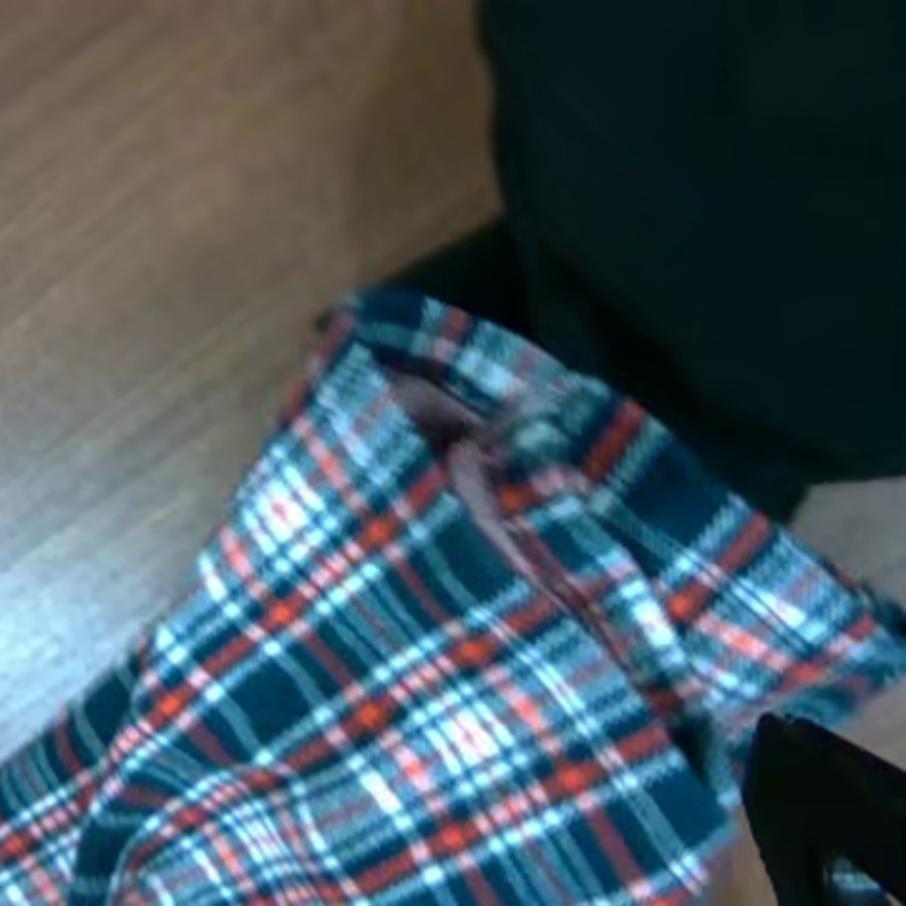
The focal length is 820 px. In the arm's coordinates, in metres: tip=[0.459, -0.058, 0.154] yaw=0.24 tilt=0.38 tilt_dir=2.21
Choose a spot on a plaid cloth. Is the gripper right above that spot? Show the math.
Plaid cloth: pixel (466, 668)
Going straight down, the gripper lands at: (435, 578)
Gap right in the picture ≈ 0.006 m
Gap up in the picture ≈ -0.024 m
Picture right, in the arm's axes = (cos(yaw), sin(yaw)) = (cos(0.24), sin(0.24)) = (0.971, 0.238)
Picture up, in the arm's axes = (-sin(yaw), cos(yaw)) = (-0.238, 0.971)
Move = gap right · picture right + gap up · picture up = 0.006 · (0.971, 0.238) + (-0.024) · (-0.238, 0.971) = (0.012, -0.022) m
New position = tip + move = (0.459, -0.058) + (0.012, -0.022) = (0.471, -0.080) m
Distance to move = √(0.012² + (-0.022)²) = 0.025 m
Lined up (within 0.02 m)? 0.025 ≥ 0.02, so no
